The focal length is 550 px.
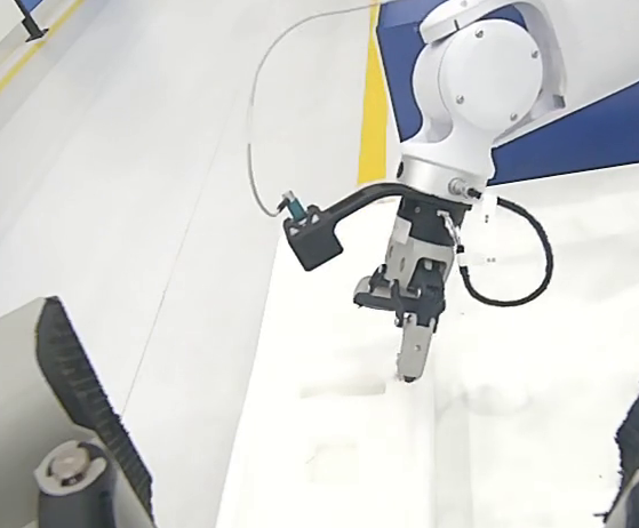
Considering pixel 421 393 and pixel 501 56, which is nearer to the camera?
pixel 501 56

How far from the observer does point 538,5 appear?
0.37 m

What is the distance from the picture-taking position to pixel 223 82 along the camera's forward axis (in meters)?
2.69

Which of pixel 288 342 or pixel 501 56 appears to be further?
pixel 288 342

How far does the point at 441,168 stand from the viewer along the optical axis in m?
0.42

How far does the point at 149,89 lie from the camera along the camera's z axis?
287.6 cm

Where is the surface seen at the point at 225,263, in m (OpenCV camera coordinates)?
(-0.293, 0.001, 1.772)

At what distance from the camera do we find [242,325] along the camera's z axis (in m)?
1.57

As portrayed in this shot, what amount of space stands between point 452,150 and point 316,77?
86.18 inches

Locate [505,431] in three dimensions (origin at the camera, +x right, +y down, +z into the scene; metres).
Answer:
(0.184, 0.165, 0.514)

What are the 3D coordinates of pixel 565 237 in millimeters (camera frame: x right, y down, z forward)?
(311, -35, 673)

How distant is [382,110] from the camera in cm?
215.0

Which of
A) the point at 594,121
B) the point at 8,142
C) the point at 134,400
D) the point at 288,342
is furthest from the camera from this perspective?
the point at 8,142

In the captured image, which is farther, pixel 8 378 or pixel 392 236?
pixel 392 236

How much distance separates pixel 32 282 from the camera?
2.00 metres

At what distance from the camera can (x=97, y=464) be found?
9.1cm

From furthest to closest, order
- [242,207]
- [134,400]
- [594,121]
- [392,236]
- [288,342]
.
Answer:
[242,207], [134,400], [594,121], [288,342], [392,236]

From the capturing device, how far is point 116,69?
3.22 meters

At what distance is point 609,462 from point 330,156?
168.2cm

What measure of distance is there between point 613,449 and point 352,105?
1.94m

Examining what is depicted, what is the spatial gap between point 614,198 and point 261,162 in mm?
1587

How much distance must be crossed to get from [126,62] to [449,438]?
10.641ft

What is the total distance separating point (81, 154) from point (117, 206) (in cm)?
56.5
